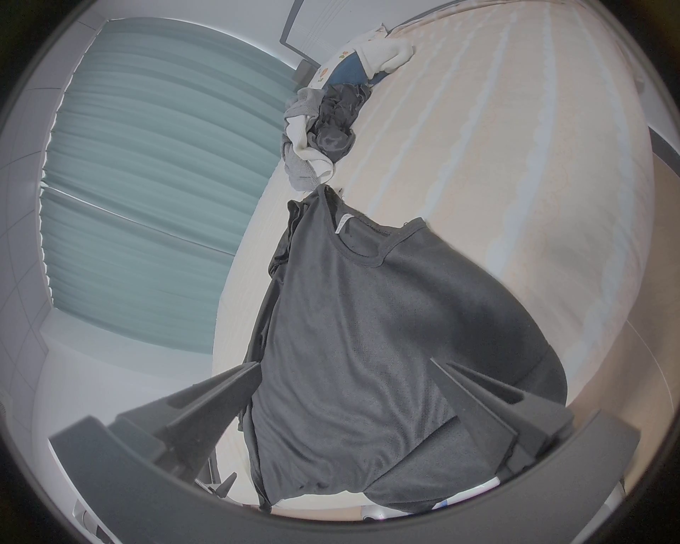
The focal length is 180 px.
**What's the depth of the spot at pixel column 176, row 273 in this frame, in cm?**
Approximately 144.8 centimeters.

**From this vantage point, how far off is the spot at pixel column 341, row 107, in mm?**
Approximately 335 millimeters.

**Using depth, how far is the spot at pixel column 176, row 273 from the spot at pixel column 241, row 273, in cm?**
Approximately 131.8 centimeters.

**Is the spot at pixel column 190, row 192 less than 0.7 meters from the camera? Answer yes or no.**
No.

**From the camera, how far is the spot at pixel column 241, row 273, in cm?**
Approximately 81.0 centimeters.

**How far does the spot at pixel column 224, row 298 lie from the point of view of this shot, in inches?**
Approximately 45.6 inches.

